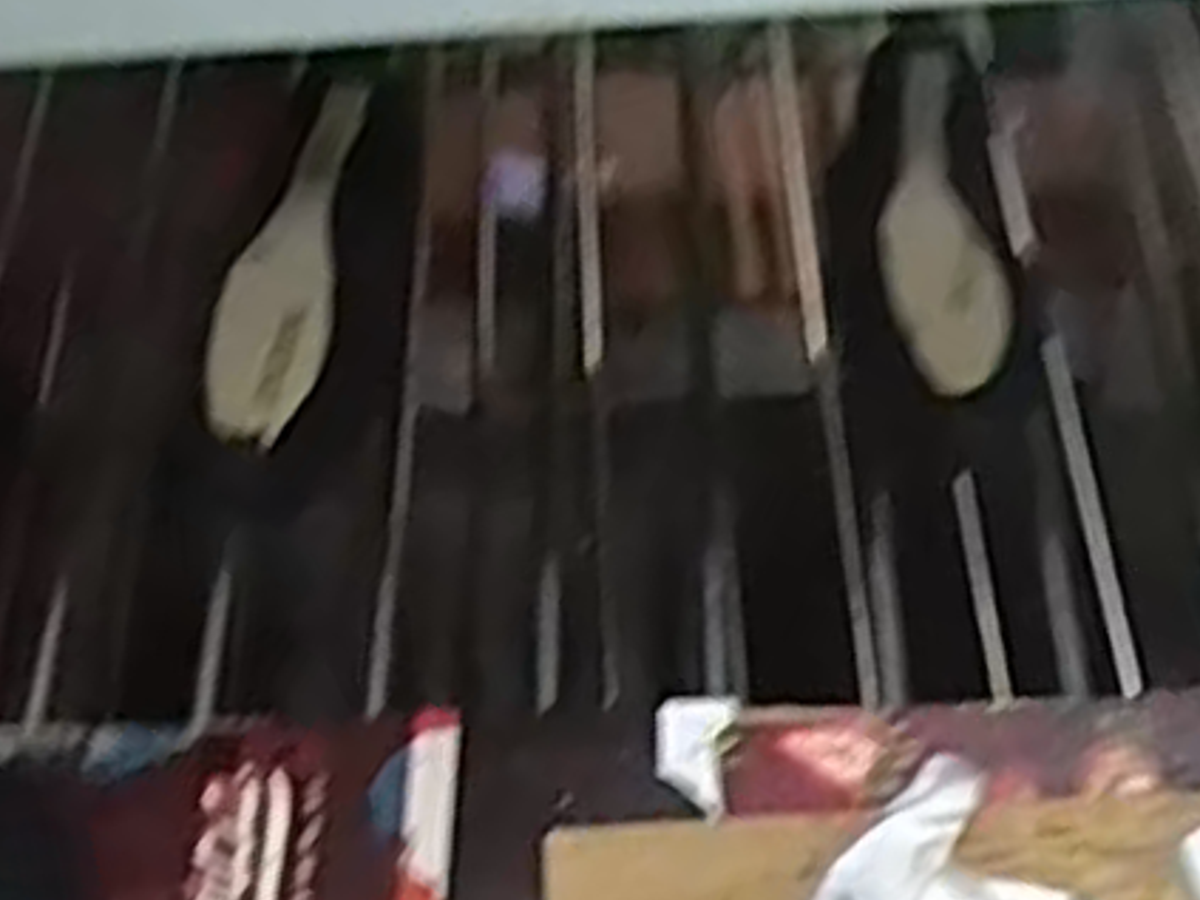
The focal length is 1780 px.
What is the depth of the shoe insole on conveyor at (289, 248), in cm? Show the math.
Edges: (332, 81), (249, 446)
True size ≈ 15.0 cm
Size in pixels = √((332 − 249)² + (446 − 81)²) = 374 px
Distance from the camera = focal length × true size / size in pixels = 1780 × 15.0 / 374 = 71.4 cm
